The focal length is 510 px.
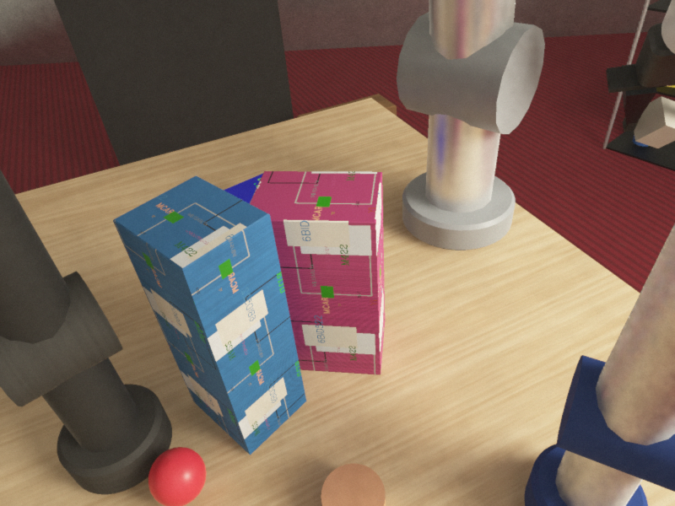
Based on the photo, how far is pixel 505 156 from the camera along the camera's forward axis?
6.657 feet

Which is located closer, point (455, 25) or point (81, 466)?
point (81, 466)

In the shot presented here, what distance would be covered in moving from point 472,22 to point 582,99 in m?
2.256

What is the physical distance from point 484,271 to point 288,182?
0.839 feet

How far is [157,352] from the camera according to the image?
1.588ft

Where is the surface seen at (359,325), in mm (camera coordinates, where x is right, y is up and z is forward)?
(17, -57, 405)

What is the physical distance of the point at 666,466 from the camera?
245 mm

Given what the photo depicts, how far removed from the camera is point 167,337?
0.377 m

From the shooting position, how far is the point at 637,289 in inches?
56.41

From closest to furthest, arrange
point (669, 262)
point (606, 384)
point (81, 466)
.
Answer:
point (669, 262), point (606, 384), point (81, 466)

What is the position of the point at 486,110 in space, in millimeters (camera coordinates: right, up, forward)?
(133, 127, 453)

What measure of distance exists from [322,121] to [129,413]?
583 millimetres

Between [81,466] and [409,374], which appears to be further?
[409,374]

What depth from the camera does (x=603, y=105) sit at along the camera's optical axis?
229.9 centimetres

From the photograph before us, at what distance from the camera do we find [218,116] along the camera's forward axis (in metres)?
1.953

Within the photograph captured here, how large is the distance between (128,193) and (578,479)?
0.631m

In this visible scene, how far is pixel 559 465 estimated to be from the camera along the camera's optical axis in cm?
32.9

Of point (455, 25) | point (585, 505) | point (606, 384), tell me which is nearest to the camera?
point (606, 384)

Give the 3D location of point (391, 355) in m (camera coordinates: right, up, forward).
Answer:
(0.049, -0.093, 0.461)

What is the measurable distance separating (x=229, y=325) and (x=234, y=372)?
0.041 m

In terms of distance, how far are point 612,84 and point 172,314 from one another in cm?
42.7

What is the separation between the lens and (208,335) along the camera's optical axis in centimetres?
30.6

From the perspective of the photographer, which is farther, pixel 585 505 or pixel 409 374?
pixel 409 374
